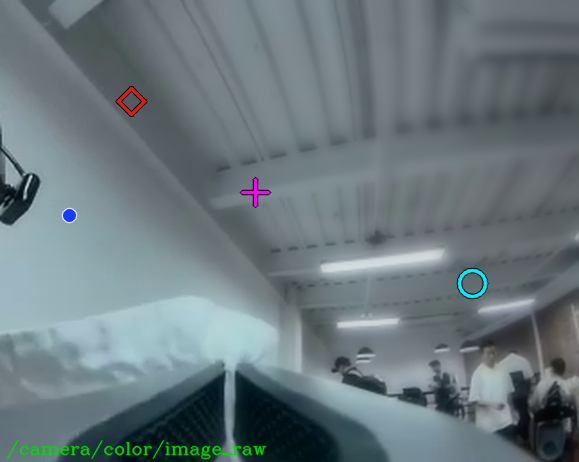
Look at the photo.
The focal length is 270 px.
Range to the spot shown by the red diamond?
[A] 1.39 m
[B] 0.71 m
A
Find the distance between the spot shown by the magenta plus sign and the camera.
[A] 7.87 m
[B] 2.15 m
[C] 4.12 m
B
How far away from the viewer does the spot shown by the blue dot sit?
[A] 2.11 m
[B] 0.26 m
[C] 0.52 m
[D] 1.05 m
D
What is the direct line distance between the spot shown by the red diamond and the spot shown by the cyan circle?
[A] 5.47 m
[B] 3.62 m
A
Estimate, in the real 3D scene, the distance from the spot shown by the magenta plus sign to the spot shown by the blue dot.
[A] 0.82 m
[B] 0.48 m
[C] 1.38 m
C
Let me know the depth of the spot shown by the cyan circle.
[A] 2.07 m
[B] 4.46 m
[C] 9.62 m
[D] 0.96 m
B
